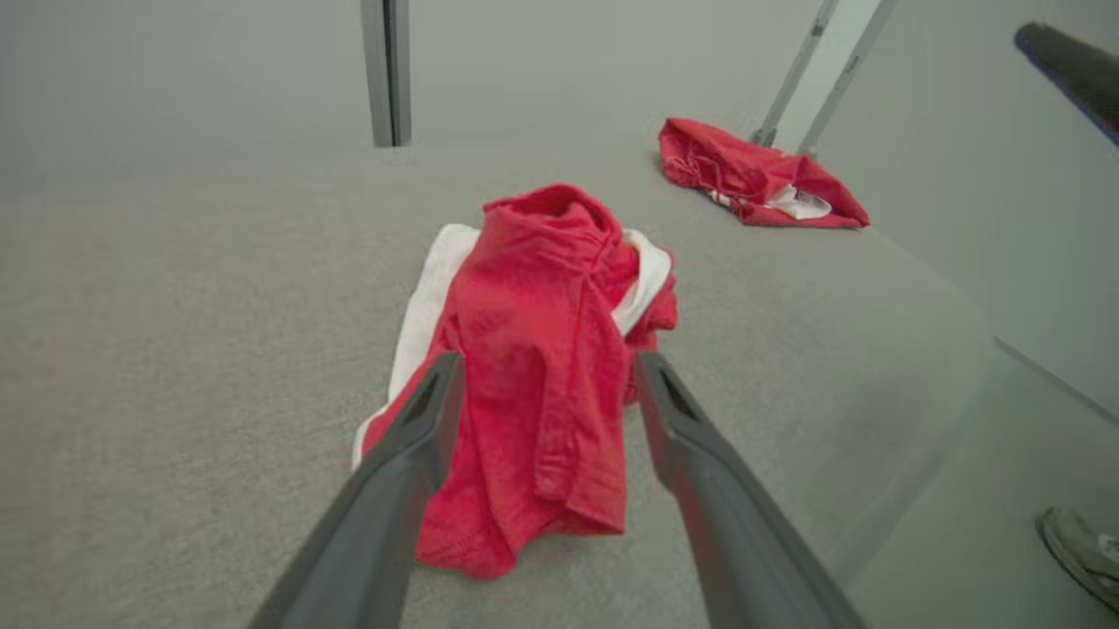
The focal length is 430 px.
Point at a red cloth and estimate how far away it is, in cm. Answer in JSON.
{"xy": [740, 169], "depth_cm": 41.9}
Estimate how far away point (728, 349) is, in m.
0.290
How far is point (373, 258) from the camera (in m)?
0.281
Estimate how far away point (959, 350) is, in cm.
35.6
